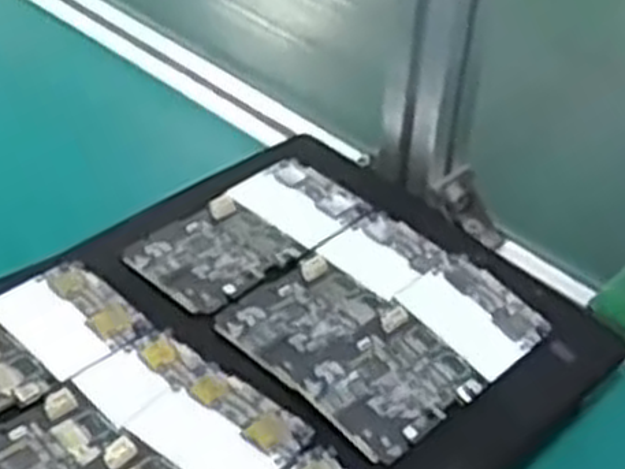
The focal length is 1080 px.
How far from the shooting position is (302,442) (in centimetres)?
49.1

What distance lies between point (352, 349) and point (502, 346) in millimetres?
84

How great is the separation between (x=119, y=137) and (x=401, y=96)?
22.9 centimetres

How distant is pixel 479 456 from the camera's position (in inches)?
19.83

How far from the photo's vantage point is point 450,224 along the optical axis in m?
0.643

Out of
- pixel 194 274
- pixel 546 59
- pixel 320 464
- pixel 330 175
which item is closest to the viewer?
pixel 320 464

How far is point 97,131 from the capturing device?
0.755 m

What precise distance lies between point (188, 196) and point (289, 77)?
27.5 cm

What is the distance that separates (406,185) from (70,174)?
247mm

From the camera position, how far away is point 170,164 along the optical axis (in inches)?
29.25

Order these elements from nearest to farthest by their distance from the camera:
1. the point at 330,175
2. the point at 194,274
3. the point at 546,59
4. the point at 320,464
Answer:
the point at 320,464 < the point at 194,274 < the point at 330,175 < the point at 546,59

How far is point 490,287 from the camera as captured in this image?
22.66 inches

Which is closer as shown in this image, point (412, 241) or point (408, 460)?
point (408, 460)

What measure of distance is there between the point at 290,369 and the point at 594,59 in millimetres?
490

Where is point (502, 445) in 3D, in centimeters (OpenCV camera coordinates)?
(9.1, 10.1, 51.4)

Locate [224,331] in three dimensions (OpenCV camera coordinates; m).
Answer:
(-0.043, 0.049, 0.544)

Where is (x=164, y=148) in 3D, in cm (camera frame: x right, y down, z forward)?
(-10.1, -5.9, 74.7)

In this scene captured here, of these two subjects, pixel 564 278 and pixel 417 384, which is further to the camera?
pixel 564 278

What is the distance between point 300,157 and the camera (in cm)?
65.9

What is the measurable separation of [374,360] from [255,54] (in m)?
0.435

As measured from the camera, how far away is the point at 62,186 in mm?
750

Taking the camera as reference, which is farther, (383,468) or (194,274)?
(194,274)

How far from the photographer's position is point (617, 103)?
2.902 ft
